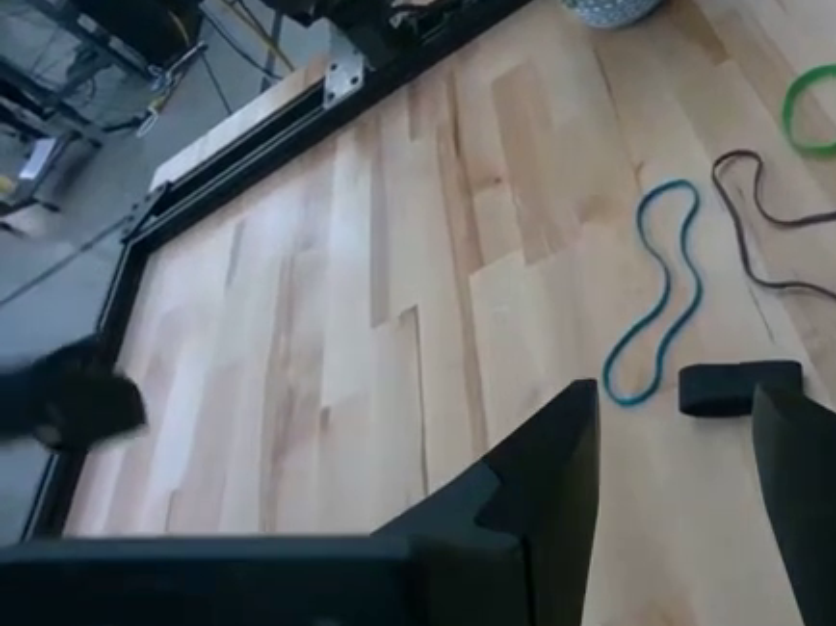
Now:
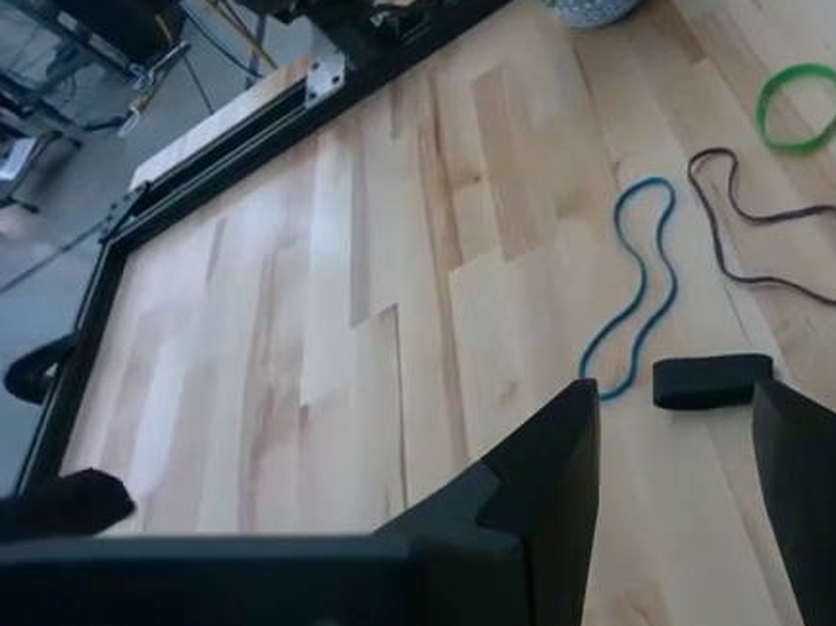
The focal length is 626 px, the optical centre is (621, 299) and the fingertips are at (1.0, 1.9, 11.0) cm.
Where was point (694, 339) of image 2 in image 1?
[720, 345]
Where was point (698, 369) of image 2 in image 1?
[725, 376]
